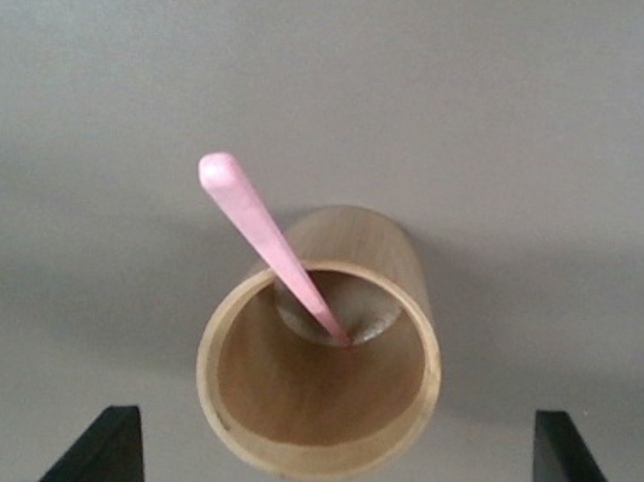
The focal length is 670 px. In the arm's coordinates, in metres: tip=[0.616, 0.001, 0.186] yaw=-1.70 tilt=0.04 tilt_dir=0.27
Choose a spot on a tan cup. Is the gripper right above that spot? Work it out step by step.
Tan cup: at (305, 408)
Spot straight below the gripper: (369, 268)
Error right in the image ≈ -0.025 m
Error up in the image ≈ -0.042 m
Image right, in the arm's axes = (cos(yaw), sin(yaw)) = (cos(-1.70), sin(-1.70)) = (-0.129, -0.992)
Image up, in the arm's axes = (-sin(yaw), cos(yaw)) = (0.992, -0.129)
Move = error right * image right + error up * image up = -0.025 * (-0.129, -0.992) + (-0.042) * (0.992, -0.129) = (-0.038, 0.030) m
Goal = tip + move = (0.616, 0.001) + (-0.038, 0.030) = (0.578, 0.031) m
Length of the move = sqrt((-0.038)^2 + 0.030^2) = 0.048 m
Lined up (within 0.02 m)? 0.048 >= 0.02, so no
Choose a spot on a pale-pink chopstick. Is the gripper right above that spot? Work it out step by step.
Pale-pink chopstick: at (224, 181)
Spot straight below the gripper: (369, 268)
Error right in the image ≈ -0.023 m
Error up in the image ≈ 0.063 m
Image right, in the arm's axes = (cos(yaw), sin(yaw)) = (cos(-1.70), sin(-1.70)) = (-0.129, -0.992)
Image up, in the arm's axes = (-sin(yaw), cos(yaw)) = (0.992, -0.129)
Move = error right * image right + error up * image up = -0.023 * (-0.129, -0.992) + 0.063 * (0.992, -0.129) = (0.065, 0.015) m
Goal = tip + move = (0.616, 0.001) + (0.065, 0.015) = (0.681, 0.016) m
Length of the move = sqrt(0.065^2 + 0.015^2) = 0.067 m
Lined up (within 0.02 m)? 0.067 >= 0.02, so no
